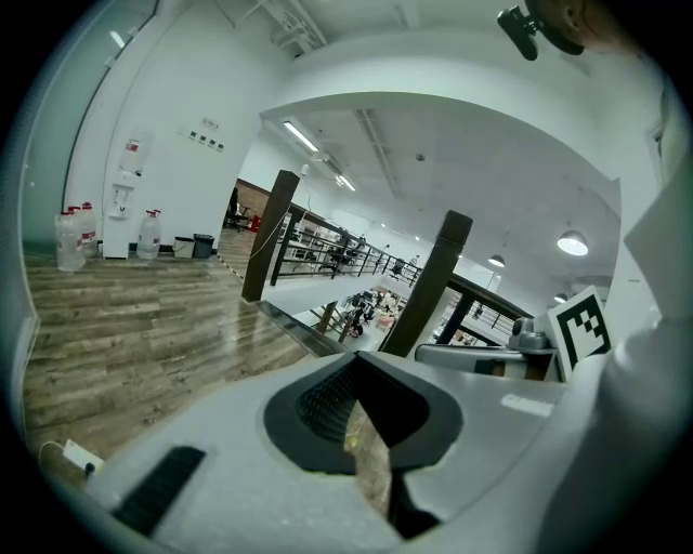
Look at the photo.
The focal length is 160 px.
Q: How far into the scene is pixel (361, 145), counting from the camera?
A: about 369.4 cm
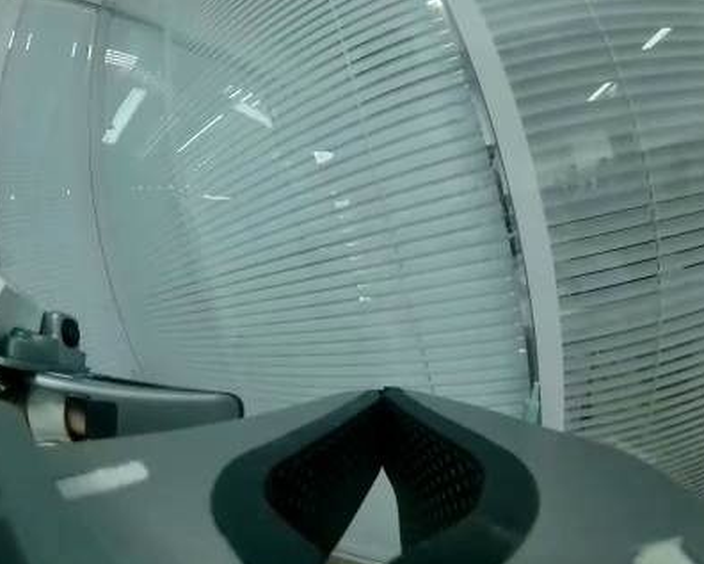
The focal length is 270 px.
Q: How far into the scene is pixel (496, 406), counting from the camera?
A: about 36.4 cm
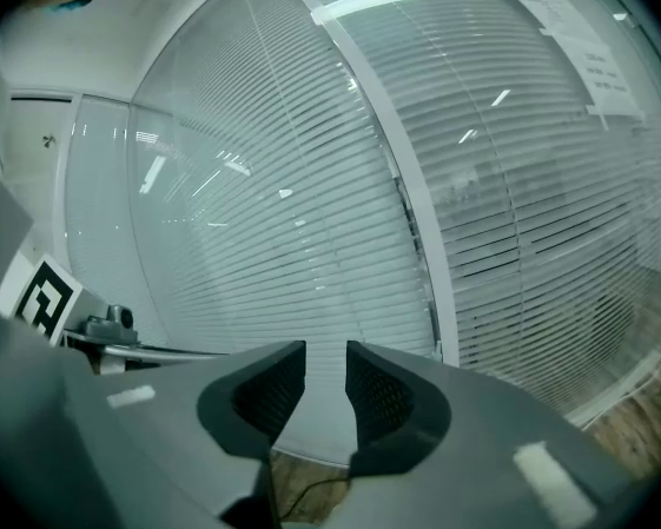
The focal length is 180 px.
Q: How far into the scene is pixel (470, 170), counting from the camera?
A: about 23.1 cm
